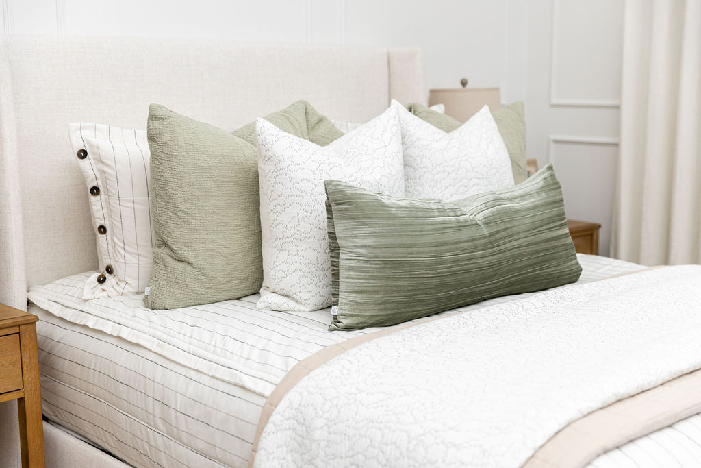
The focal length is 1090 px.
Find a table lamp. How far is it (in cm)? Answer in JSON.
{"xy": [465, 99], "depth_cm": 471.6}
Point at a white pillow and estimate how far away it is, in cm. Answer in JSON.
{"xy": [308, 203], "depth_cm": 318.1}
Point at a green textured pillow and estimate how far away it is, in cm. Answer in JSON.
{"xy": [443, 251], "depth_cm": 307.1}
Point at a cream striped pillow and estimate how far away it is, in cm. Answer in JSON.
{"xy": [116, 205], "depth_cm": 343.7}
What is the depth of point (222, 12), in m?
4.149
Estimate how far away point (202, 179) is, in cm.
330.4
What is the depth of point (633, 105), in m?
5.003
